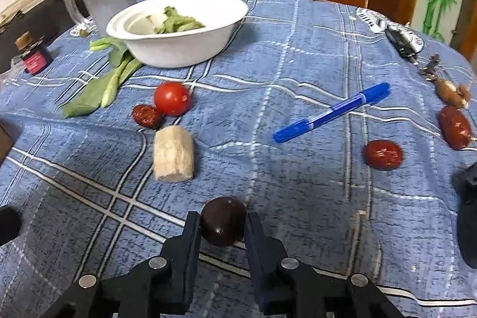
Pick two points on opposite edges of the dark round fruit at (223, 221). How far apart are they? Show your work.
Real size ≈ 2.7 cm
Edges: (223, 196), (223, 247)
Size in pixels = 247 − 196 = 51 px
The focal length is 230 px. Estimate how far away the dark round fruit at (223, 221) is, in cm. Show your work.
Distance = focal length × real size ÷ size in pixels = 230 × 2.7 ÷ 51 = 12.2 cm
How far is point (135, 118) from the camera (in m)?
0.179
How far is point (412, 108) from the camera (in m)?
0.158
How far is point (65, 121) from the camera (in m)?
0.207
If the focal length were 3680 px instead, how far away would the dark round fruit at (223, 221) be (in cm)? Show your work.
Distance = focal length × real size ÷ size in pixels = 3680 × 2.7 ÷ 51 = 194.8 cm
